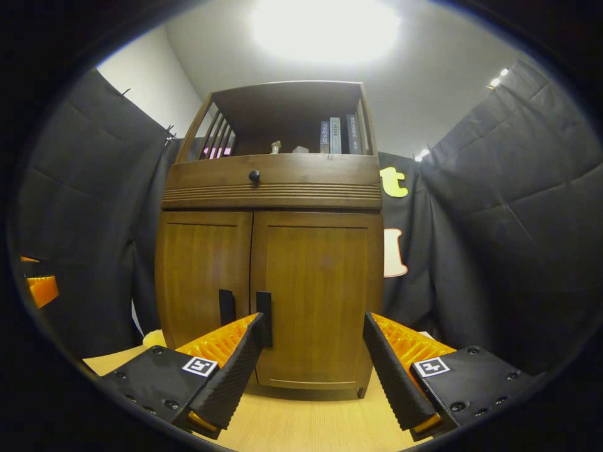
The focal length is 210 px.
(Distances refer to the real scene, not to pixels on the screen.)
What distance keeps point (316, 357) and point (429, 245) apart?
110.0cm

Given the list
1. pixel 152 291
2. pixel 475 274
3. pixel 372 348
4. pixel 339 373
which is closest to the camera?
pixel 372 348

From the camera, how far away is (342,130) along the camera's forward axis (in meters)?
0.664

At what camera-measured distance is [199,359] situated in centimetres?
6.7

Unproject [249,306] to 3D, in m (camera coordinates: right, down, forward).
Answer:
(-0.113, 0.191, 0.390)

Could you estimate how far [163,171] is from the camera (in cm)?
112.2

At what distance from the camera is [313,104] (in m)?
0.684

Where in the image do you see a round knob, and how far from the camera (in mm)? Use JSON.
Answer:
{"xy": [254, 176], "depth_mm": 432}

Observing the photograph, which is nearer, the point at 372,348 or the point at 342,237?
the point at 372,348

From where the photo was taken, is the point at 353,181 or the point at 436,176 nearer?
the point at 353,181

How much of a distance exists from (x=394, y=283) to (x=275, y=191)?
102.3 centimetres

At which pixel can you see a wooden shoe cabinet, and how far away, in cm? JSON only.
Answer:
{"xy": [271, 282], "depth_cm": 39.6}

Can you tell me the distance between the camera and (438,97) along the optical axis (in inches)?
46.64

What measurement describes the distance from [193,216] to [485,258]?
1.084 metres

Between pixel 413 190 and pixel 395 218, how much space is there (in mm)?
317

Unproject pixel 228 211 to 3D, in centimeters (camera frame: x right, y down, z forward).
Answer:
(-16.5, -3.6, 43.5)

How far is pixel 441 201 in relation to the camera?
102.1 cm

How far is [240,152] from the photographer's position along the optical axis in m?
0.879

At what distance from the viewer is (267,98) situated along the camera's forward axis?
663mm
